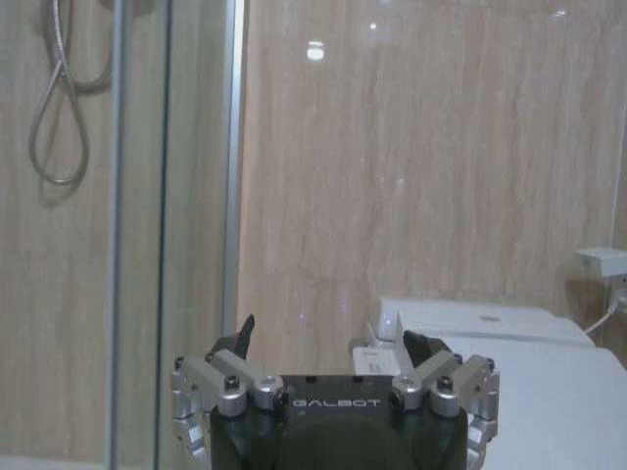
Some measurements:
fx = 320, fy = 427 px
The spot at pixel (313,24) appears at a camera distance of 35.2 inches.
In this image, the depth of the spot at pixel (50,254) is roughly 36.6 inches.
The camera sees the spot at pixel (322,114) at a depth of 35.8 inches.
The spot at pixel (340,352) sits 36.2 inches from the camera.
